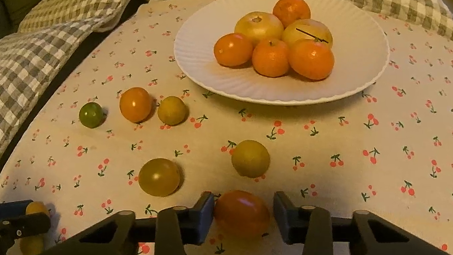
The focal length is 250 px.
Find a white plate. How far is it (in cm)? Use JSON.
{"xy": [198, 47], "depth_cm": 23.1}
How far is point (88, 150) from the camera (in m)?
0.21
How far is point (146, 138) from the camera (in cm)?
21.5
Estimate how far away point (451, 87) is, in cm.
22.0
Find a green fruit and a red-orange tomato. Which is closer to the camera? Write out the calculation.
Green fruit: at (91, 114), depth ~ 21.9 cm
Red-orange tomato: at (241, 213), depth ~ 13.1 cm
Comparison: 13.1 < 21.9
Closer to the camera: red-orange tomato
